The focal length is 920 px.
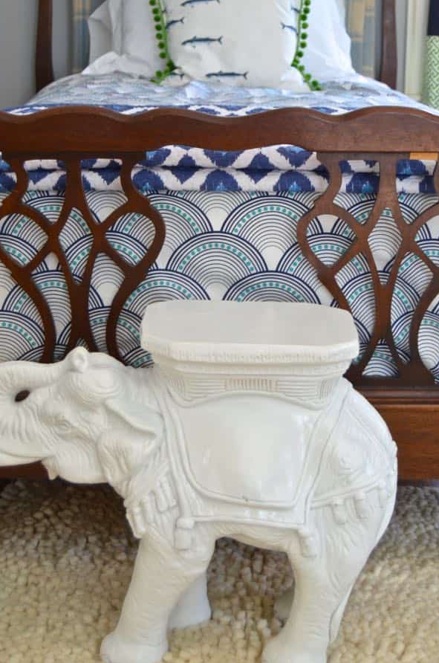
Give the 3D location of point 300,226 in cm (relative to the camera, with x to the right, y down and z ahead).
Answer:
(11, -15, 128)

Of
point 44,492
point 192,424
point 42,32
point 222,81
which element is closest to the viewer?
point 192,424

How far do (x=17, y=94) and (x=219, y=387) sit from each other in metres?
2.40

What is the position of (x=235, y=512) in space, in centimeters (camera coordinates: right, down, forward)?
(2, 22, 113)

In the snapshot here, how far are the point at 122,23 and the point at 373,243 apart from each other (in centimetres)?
171

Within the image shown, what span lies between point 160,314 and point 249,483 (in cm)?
24

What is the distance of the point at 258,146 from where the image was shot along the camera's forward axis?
4.11ft

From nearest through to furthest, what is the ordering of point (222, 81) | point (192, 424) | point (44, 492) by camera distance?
1. point (192, 424)
2. point (44, 492)
3. point (222, 81)

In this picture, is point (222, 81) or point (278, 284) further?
point (222, 81)

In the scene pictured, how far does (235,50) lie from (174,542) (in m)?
1.65

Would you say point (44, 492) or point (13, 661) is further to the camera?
point (44, 492)

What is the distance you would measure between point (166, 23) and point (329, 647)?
73.7 inches

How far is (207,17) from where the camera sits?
8.12 ft

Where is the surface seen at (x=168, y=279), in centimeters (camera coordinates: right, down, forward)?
(-7, -8, 133)

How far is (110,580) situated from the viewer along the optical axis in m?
1.43

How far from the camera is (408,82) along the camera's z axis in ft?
10.5

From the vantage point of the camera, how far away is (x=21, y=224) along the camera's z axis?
4.32 feet

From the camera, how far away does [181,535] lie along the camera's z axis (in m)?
1.14

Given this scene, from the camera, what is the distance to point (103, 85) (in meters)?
2.49

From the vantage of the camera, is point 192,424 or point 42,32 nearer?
point 192,424

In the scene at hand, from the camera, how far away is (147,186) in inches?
51.3

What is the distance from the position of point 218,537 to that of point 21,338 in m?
0.42

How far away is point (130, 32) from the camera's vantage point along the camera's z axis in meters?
2.68
